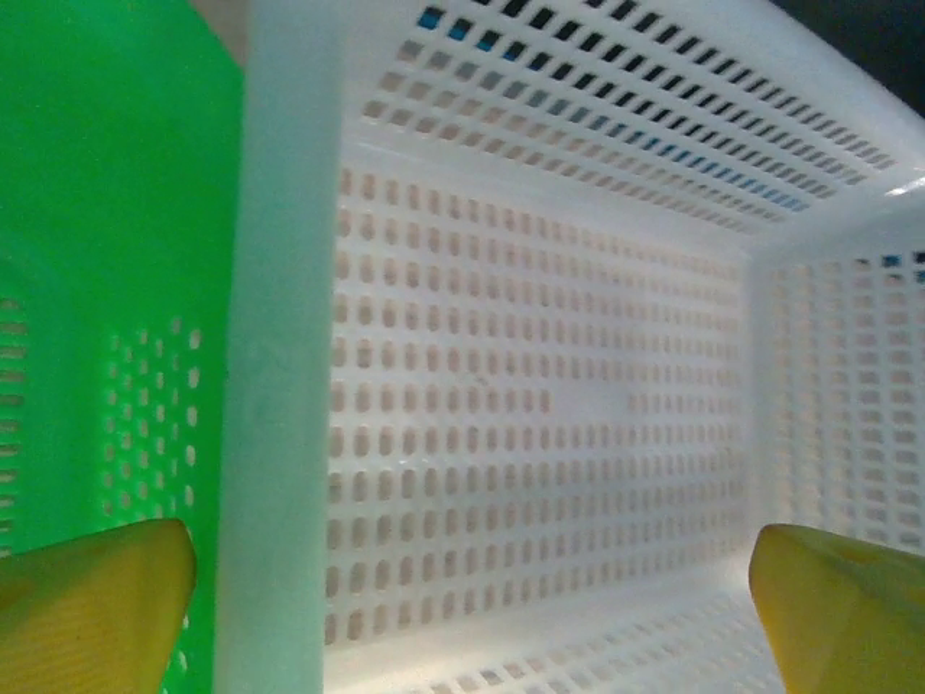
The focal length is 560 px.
With respect to the fingers, the white basket at x=630, y=289 is located on the right.
For the fingers to line up with the green basket at x=149, y=346, the hand should shift 95 millimeters to the left.
Measured along the approach axis, the fingertips are short of the white basket at x=630, y=289 by 204 millimeters.
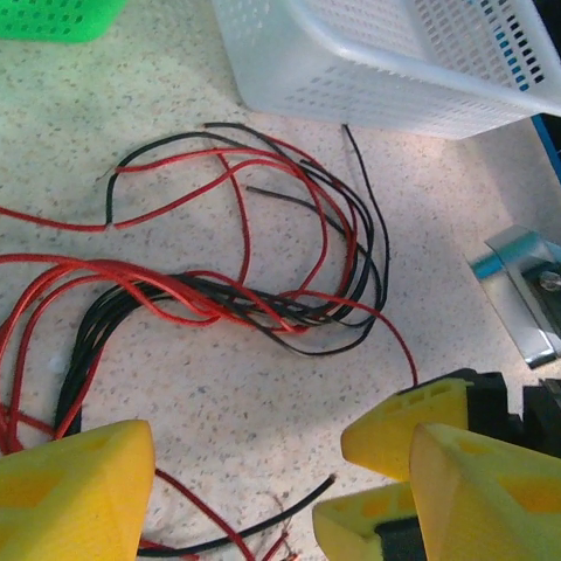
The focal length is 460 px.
With respect to the fingers, the green basket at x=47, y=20 is located on the left.
Measured along the approach axis, the fingertips are short of the green basket by 199 millimeters.
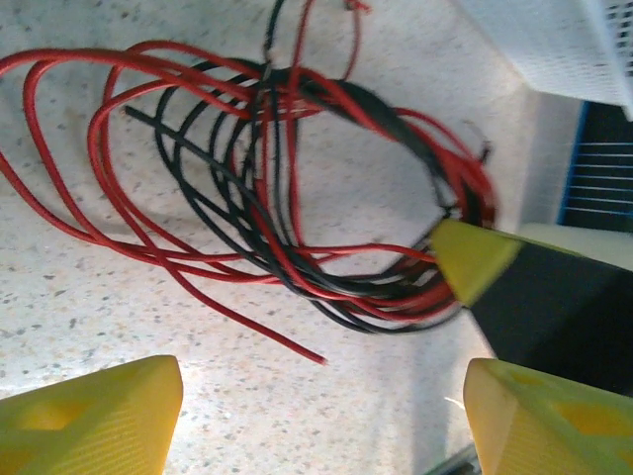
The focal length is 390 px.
With respect to the fingers, the white basket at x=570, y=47 is located on the right.
Measured along the approach axis, the fingertips are short of the white basket by 261 millimeters.
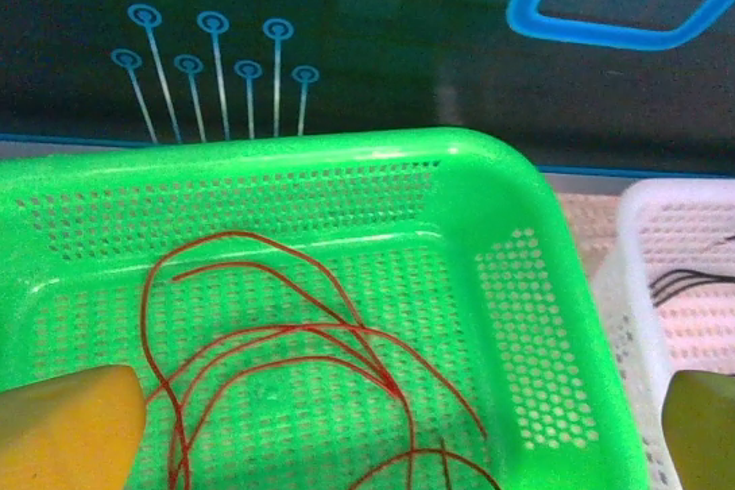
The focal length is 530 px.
With respect to the fingers, the white basket at x=724, y=330 is located on the right.
Measured along the approach axis, the fingertips are short of the green basket at x=440, y=228 by 276 millimeters.
